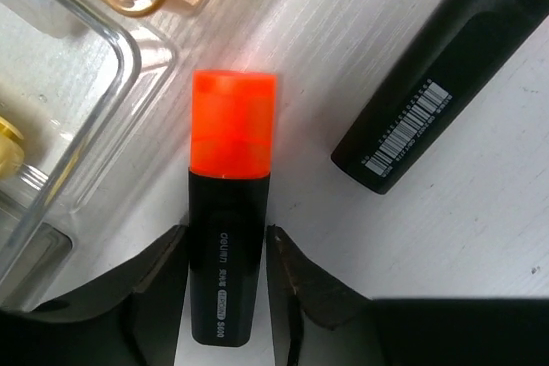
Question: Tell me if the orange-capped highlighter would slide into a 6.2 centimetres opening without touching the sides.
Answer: Yes

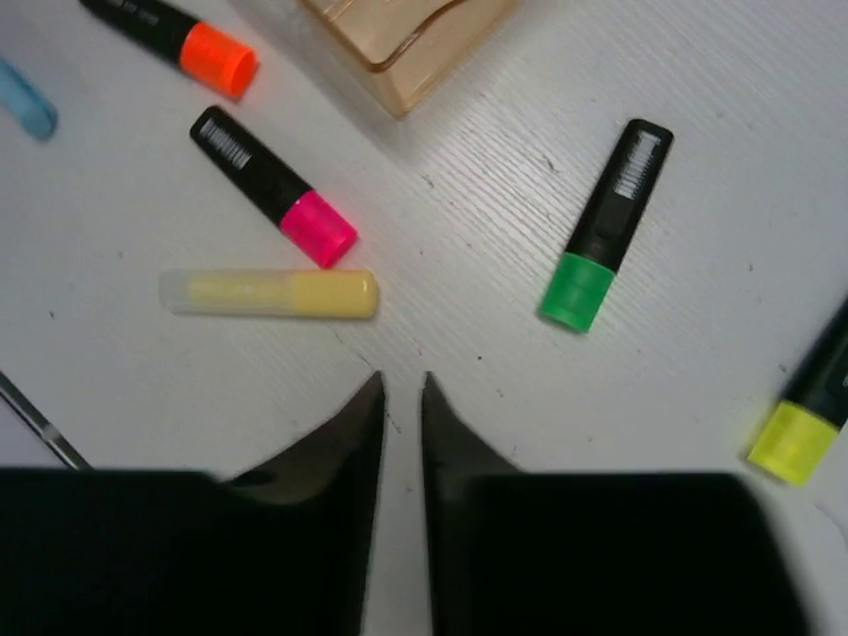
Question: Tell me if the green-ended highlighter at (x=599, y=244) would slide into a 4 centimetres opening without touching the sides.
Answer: Yes

